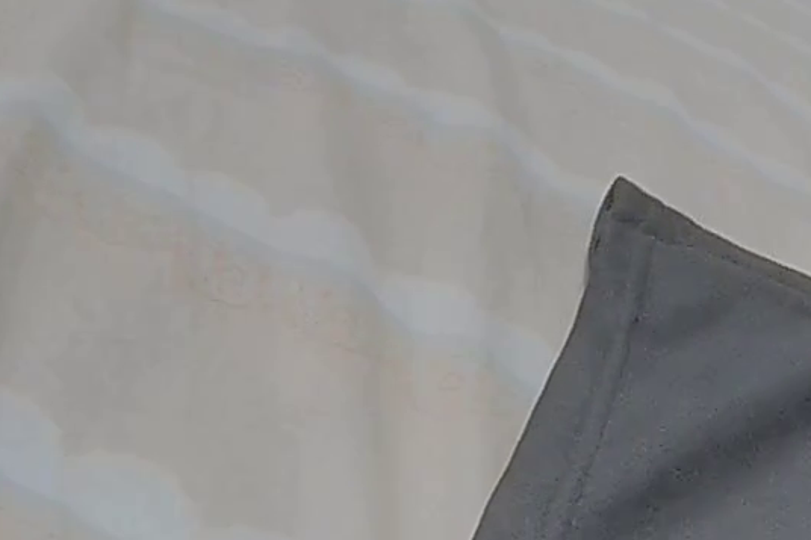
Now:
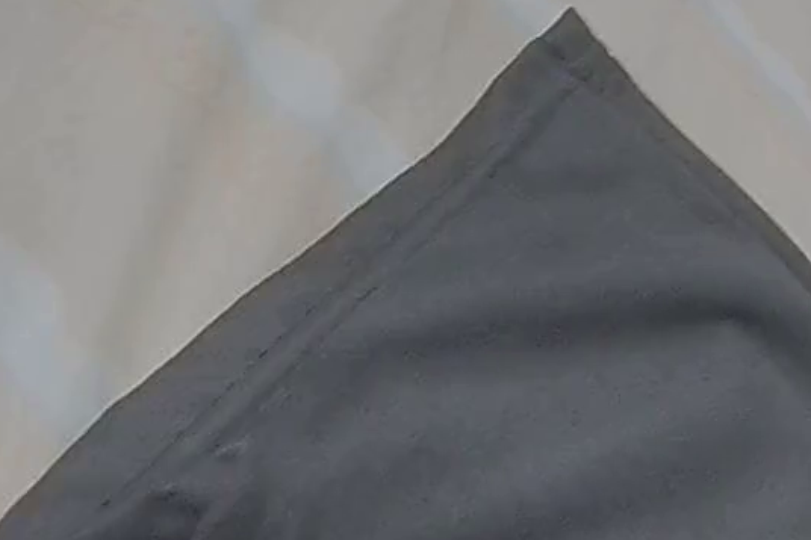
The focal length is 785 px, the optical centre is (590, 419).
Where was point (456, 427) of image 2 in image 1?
out of view
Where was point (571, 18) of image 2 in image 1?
[622, 186]
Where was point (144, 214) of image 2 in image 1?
[364, 464]
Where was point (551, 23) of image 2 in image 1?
[604, 196]
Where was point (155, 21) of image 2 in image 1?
[292, 295]
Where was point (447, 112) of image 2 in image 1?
[564, 299]
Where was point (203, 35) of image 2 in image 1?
[339, 295]
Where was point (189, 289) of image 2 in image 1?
[434, 518]
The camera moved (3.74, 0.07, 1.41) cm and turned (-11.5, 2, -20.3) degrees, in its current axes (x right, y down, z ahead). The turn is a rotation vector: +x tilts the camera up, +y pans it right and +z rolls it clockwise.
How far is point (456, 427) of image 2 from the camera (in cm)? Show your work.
Match in image 1: out of view, so can't triangulate
Depth by eye ≈ 14.7 cm
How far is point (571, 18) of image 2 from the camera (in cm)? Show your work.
Match in image 1: (622, 186)
Lens distortion: too large to triangulate
Depth by eye ≈ 19.7 cm
